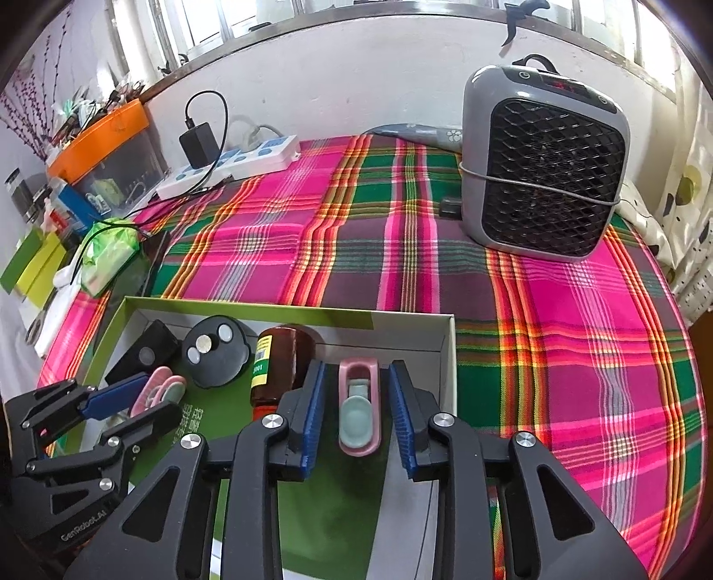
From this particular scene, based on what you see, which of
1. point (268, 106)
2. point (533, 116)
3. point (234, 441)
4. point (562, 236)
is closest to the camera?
point (234, 441)

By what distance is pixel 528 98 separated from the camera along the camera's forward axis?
0.091m

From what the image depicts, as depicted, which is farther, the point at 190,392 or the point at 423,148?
the point at 423,148

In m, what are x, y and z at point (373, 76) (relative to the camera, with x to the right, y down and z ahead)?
(0.027, -0.316, 0.295)

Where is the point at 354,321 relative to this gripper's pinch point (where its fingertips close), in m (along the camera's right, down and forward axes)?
(-0.001, -0.026, 0.000)

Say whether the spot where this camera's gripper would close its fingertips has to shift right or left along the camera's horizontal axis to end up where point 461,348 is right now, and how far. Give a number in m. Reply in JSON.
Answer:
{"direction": "right", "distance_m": 0.058}

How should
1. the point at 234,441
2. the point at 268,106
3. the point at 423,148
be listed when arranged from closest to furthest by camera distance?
the point at 234,441
the point at 423,148
the point at 268,106

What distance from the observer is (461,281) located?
0.554 feet

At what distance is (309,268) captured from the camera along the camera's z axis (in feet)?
0.647

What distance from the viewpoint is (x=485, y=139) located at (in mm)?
121

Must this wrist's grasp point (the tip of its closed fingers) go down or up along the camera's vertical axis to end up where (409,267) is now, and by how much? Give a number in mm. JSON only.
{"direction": "up", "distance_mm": 59}

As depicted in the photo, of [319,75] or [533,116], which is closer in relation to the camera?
[533,116]

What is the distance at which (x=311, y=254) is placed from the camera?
0.205 m

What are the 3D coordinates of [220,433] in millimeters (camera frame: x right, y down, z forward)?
(-76, 76, 128)

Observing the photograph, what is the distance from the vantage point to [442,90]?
28.8cm

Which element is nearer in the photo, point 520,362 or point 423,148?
point 520,362

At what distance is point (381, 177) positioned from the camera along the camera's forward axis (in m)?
0.266

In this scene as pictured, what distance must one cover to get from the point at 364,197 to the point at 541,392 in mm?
216

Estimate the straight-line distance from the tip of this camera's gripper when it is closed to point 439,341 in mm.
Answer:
44

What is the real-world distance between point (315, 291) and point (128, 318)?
0.161 meters

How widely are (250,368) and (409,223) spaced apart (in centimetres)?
15.5

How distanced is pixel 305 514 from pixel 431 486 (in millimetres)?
60

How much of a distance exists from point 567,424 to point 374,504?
10.7 centimetres

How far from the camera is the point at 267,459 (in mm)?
63

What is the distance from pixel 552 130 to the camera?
0.317 ft

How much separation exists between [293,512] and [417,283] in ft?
0.497

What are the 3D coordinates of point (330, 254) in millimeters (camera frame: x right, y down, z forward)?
(-18, -33, 202)
